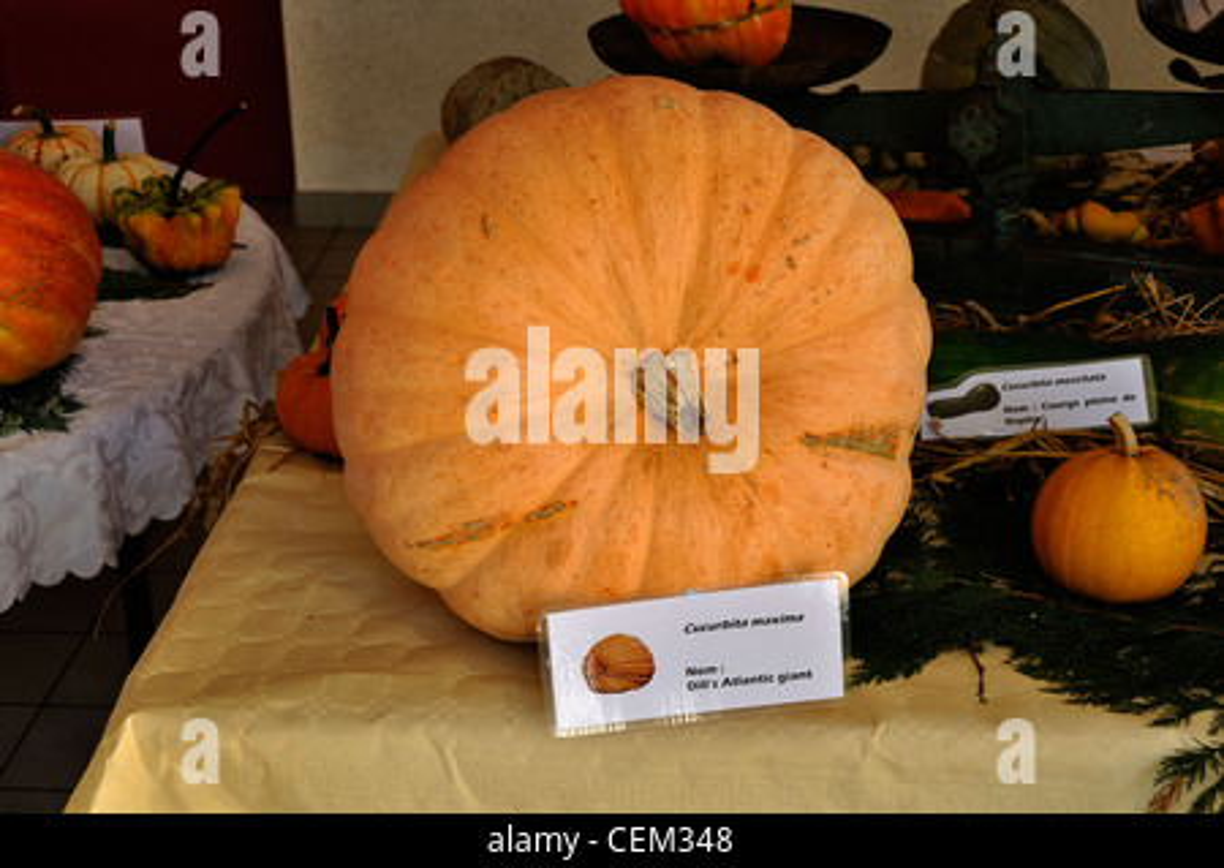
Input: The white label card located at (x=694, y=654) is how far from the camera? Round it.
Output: 125 cm.
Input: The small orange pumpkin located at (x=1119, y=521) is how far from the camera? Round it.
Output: 133 cm.
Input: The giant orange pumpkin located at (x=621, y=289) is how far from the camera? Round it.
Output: 128 cm.
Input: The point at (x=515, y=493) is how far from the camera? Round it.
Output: 127 cm.
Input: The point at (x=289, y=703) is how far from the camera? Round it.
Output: 128 cm.
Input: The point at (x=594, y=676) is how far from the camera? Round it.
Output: 124 cm.
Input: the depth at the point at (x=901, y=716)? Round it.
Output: 126 cm.
